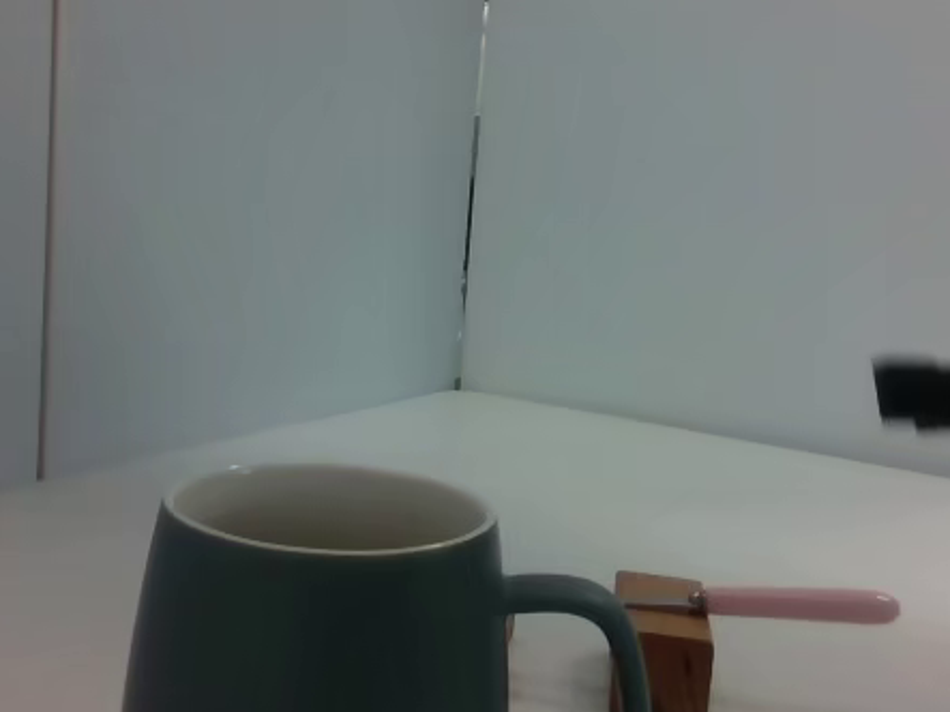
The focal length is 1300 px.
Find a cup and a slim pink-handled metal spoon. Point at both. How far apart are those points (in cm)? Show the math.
Cup: at (316, 661), depth ~ 25.9 cm
Slim pink-handled metal spoon: at (740, 601), depth ~ 46.3 cm
Gap in the image plane ~ 14.8 cm
Depth gap = 46.3 - 25.9 = 20.4 cm
Total distance = sqrt(gap in the image plane**2 + depth gap**2) = sqrt(14.8**2 + 20.4**2) = 25.2 cm
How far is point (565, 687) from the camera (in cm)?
45.6
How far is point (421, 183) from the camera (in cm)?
97.0
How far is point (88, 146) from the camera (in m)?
0.683
